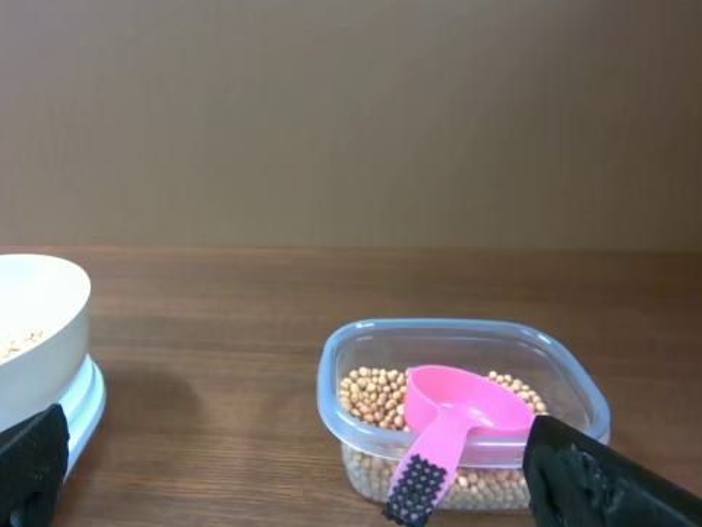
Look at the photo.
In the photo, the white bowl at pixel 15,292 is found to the left of the gripper.
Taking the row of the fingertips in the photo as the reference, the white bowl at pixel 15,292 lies above it.
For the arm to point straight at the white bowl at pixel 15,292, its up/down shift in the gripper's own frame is 11 cm down.
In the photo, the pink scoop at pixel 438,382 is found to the right of the gripper.
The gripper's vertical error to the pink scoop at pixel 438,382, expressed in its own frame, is 13 cm down.
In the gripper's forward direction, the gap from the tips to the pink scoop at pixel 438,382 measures 18 cm.
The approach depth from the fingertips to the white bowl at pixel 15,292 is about 26 cm.
